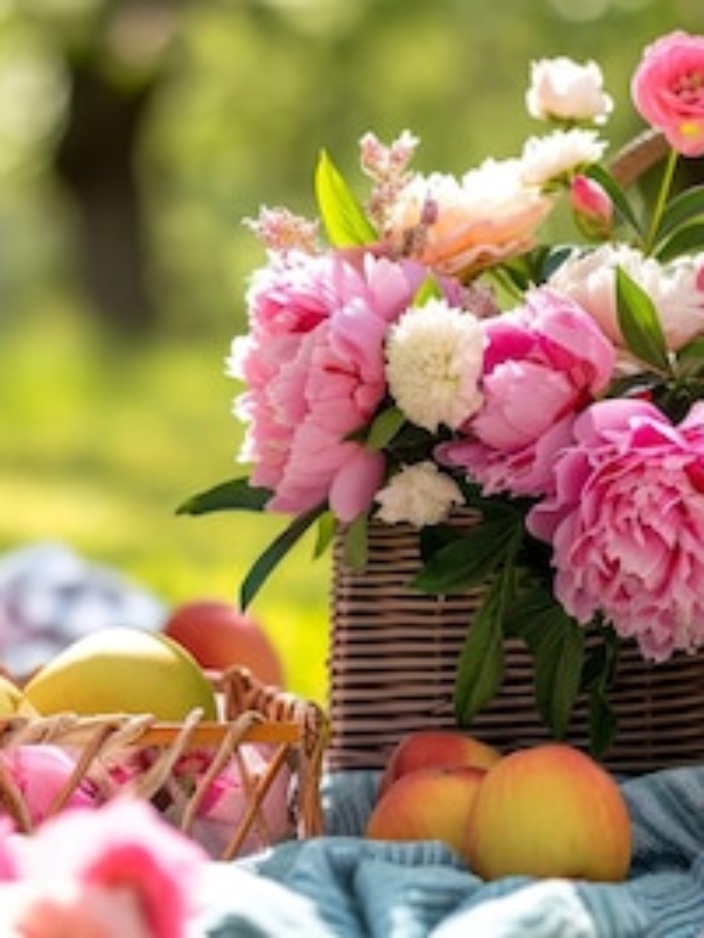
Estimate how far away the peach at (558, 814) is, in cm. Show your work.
Edge pixels: (467, 829), (632, 829)
True size ≈ 15.8 cm
Size in the image = 632 - 467 = 165 px
Focal length ≈ 2960 px
Distance from the camera = focal length * true size / size in the image = 2960 * 15.8 / 165 = 283.4 cm
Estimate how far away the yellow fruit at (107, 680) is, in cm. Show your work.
Edge pixels: (21, 690), (215, 700)
True size ≈ 20.9 cm
Size in the image = sqrt((215 - 21)^2 + (700 - 690)^2) = 194 px
Distance from the camera = focal length * true size / size in the image = 2960 * 20.9 / 194 = 318.9 cm
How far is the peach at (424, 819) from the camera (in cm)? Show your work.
Edge pixels: (366, 824), (470, 848)
True size ≈ 10.6 cm
Size in the image = sqrt((470 - 366)^2 + (848 - 824)^2) = 107 px
Distance from the camera = focal length * true size / size in the image = 2960 * 10.6 / 107 = 293.2 cm
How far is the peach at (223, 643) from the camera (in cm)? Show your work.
Edge pixels: (162, 628), (282, 662)
True size ≈ 16.3 cm
Size in the image = sqrt((282 - 162)^2 + (662 - 628)^2) = 125 px
Distance from the camera = focal length * true size / size in the image = 2960 * 16.3 / 125 = 386.0 cm
